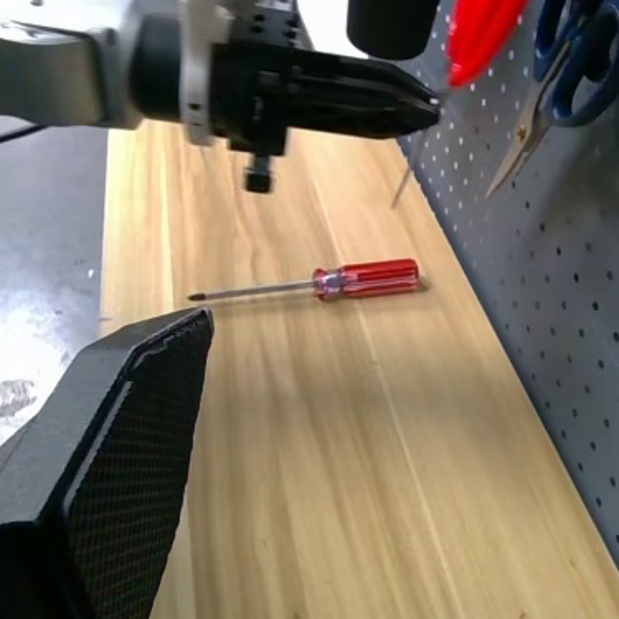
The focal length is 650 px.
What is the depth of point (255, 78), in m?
0.304
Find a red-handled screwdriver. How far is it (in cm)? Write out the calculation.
Pixel: (393, 276)
Edge pixels: (188, 297), (418, 274)
Span in pixels = sqrt((418 - 188)**2 + (297 - 274)**2) = 231 px
Actual span ~ 18.0 cm
Distance from the camera = focal length * actual span / span in pixels = 650 * 18.0 / 231 = 50.6 cm
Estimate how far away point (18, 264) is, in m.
1.414
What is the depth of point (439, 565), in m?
0.365
